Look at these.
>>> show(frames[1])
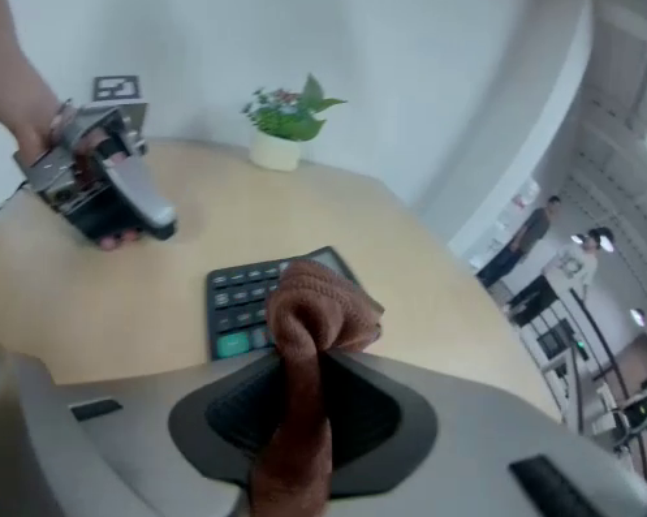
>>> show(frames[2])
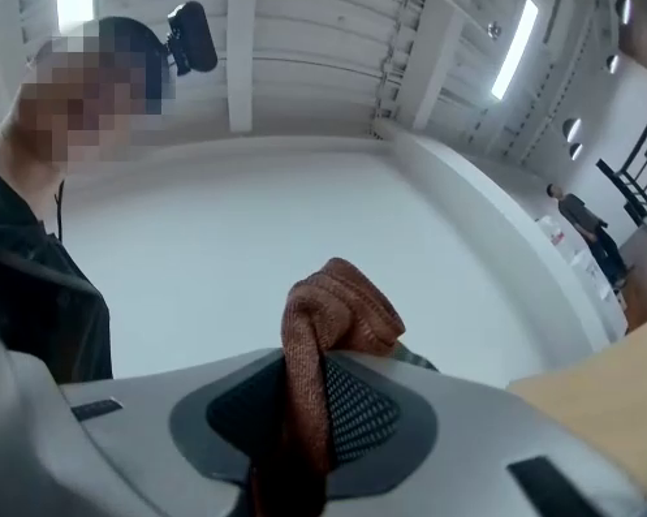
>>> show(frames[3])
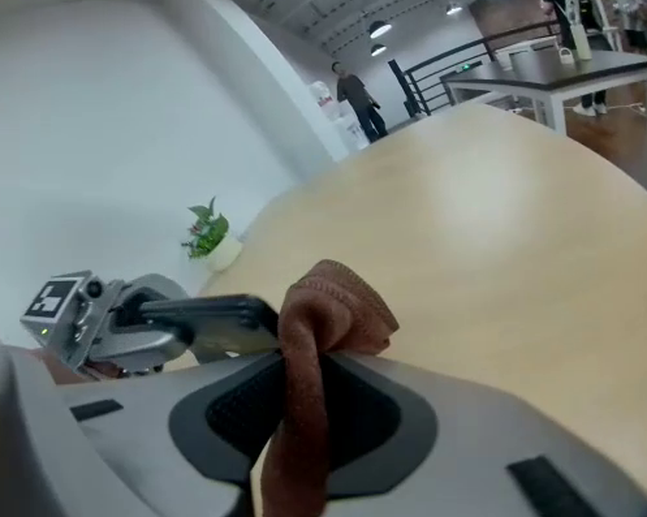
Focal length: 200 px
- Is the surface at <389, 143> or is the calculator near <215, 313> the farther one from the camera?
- The surface at <389, 143> is more distant.
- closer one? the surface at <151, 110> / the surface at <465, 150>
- The surface at <465, 150> is nearer the lens.
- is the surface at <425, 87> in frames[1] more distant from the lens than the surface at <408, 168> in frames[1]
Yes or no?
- no
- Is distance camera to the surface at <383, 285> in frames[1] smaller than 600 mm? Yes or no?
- yes
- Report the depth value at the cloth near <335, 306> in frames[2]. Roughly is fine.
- Looks like 108 mm.
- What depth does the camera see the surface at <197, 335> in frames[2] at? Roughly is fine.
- The camera is 552 mm from the surface at <197, 335> in frames[2].
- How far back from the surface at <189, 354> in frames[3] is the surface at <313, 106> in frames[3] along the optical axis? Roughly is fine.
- by 963 mm
